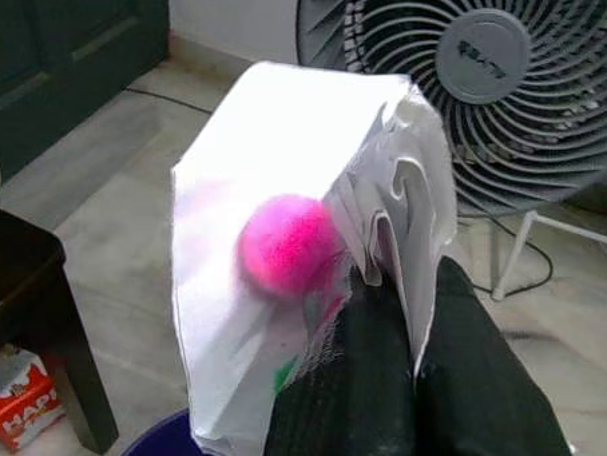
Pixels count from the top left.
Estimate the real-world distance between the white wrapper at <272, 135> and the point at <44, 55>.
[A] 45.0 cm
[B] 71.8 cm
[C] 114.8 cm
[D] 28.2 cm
[C] 114.8 cm
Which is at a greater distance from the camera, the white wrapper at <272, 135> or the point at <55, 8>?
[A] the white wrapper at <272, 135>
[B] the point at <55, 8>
[B] the point at <55, 8>
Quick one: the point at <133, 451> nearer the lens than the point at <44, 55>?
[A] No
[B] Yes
[B] Yes
